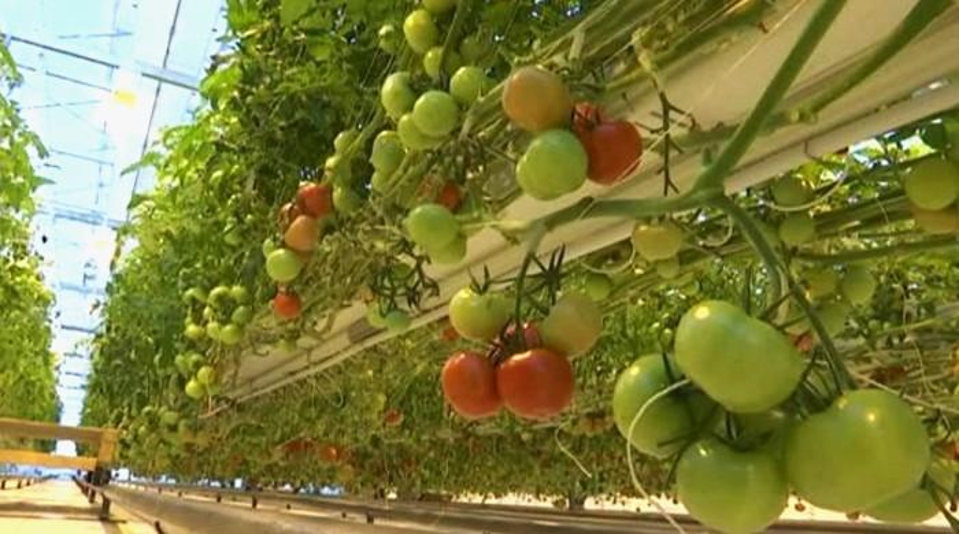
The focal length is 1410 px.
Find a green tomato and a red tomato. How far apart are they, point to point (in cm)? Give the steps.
Green tomato: at (858, 452), depth ≈ 84.6 cm
Red tomato: at (536, 384), depth ≈ 114.7 cm
Offset across the image ≈ 18.1 cm
Depth offset = 114.7 − 84.6 = 30.1 cm
Total distance = √(offset across the image² + depth offset²) = √(18.1² + 30.1²) = 35.1 cm
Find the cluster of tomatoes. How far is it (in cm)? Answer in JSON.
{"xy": [517, 356], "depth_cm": 116.5}
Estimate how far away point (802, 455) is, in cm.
86.7
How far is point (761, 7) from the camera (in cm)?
124.6
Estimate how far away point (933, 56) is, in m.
1.206
